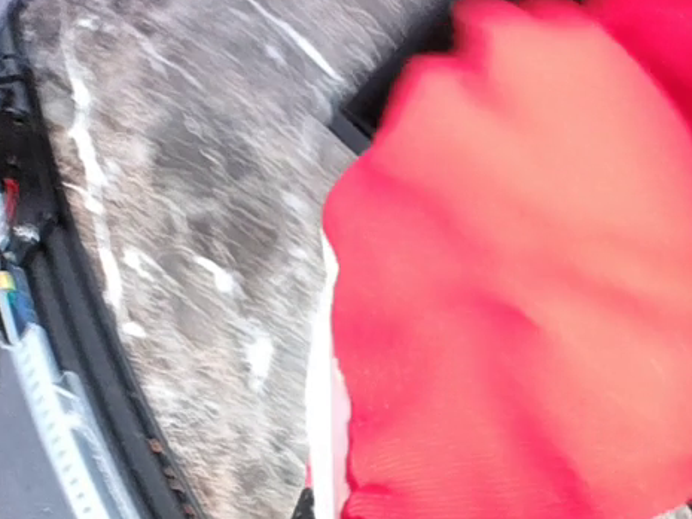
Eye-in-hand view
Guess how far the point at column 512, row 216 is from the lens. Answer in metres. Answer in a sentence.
The point at column 512, row 216 lies at roughly 0.075 metres from the camera.
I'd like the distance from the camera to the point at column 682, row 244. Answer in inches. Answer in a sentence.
The camera is separated from the point at column 682, row 244 by 2.4 inches.
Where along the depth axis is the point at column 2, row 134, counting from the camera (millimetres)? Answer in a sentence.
The camera sees the point at column 2, row 134 at a depth of 321 millimetres.
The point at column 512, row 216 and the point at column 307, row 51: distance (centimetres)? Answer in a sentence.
Measured in 3D, the distance from the point at column 512, row 216 to the point at column 307, row 51 is 19.4 centimetres.
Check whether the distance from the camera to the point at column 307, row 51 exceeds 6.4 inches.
Yes.
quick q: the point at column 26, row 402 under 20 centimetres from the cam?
No.
